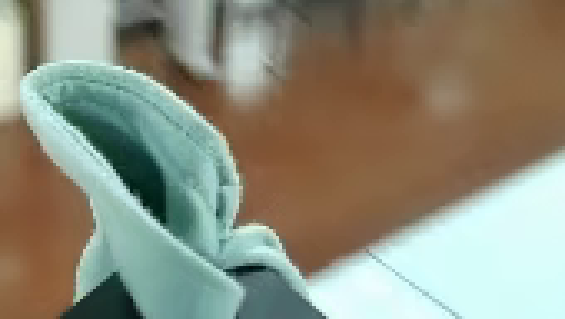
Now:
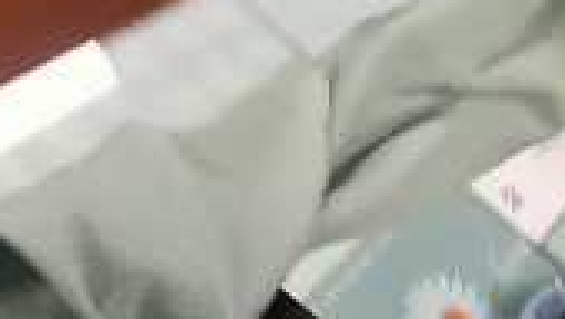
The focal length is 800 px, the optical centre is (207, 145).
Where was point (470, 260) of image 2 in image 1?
out of view
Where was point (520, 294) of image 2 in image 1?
out of view
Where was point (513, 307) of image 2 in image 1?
out of view
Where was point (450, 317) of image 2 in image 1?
out of view
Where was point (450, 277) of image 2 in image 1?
out of view
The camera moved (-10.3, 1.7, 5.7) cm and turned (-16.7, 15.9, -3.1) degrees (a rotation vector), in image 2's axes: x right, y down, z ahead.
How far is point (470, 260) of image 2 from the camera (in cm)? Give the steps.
Same point in image 1: out of view, so can't triangulate
Estimated depth: about 91.5 cm
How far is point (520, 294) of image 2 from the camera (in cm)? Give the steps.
Same point in image 1: out of view, so can't triangulate
Estimated depth: about 90.1 cm
